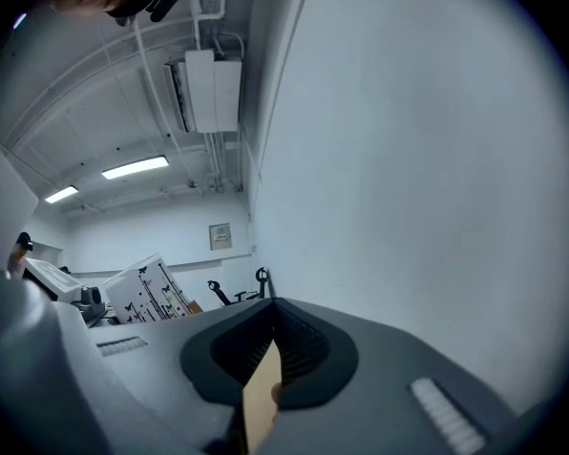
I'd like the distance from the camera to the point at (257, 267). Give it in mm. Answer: 2581 mm
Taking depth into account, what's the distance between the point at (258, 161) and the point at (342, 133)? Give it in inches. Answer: 51.9 in
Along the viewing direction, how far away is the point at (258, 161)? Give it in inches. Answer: 58.8 in
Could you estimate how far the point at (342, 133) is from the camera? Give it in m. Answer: 0.344 m
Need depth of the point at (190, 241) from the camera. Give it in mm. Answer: 2590 mm
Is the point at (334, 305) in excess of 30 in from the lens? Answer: no
